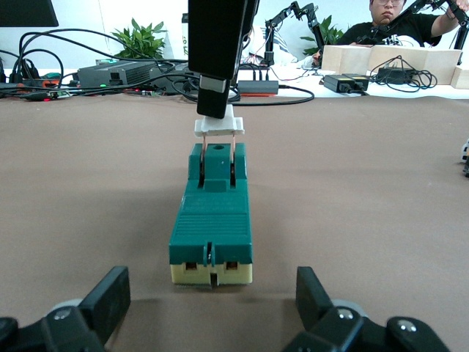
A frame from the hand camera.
### Quick check: the load switch at (213,228) wider than 0.074 m?
no

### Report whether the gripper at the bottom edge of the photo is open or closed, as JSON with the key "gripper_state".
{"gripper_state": "open"}

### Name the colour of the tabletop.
Brown

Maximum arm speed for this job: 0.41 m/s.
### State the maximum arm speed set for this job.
0.41 m/s

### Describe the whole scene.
A green and cream device with a white top piece is in the middle of a brown work surface, with a black arm-like part reaching down to it from above. Two black gripper fingers show at the bottom edge. Behind are tangled black cables, electronic boxes, green plants and a person wearing glasses and a dark shirt.

